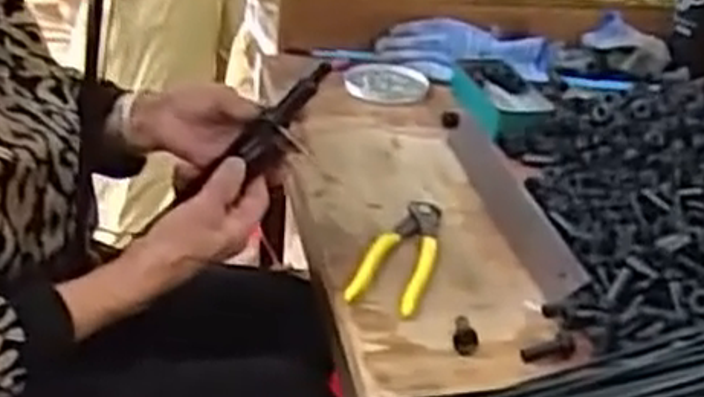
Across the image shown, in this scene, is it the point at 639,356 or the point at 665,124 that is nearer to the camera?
the point at 639,356

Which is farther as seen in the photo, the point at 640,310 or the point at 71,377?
the point at 71,377

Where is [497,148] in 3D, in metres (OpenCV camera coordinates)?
(0.140, -0.047, 1.040)

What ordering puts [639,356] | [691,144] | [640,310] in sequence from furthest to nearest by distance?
[691,144] → [640,310] → [639,356]

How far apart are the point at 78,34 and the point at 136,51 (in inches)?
11.69

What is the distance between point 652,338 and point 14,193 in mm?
467

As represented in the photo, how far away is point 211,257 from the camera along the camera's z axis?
0.865 m

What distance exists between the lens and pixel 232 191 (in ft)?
2.877

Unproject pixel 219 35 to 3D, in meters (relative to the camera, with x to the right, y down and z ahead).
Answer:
(-0.266, -0.327, 2.229)

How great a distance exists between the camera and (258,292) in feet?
3.308

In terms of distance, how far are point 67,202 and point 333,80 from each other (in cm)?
38.1

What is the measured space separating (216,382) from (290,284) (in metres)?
0.148

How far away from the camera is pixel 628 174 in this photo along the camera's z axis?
951 millimetres

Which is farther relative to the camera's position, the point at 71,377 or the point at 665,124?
the point at 665,124

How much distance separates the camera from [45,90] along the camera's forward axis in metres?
0.900

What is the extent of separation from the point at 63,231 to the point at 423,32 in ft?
1.640

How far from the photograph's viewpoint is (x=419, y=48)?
122.2cm

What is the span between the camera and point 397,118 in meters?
1.114

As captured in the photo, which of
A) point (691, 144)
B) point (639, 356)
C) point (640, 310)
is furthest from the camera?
point (691, 144)

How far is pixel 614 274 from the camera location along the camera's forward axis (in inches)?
31.95

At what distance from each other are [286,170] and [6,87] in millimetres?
225

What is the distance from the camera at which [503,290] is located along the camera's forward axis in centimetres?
81.3

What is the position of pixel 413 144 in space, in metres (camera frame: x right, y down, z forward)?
(0.059, -0.052, 1.049)
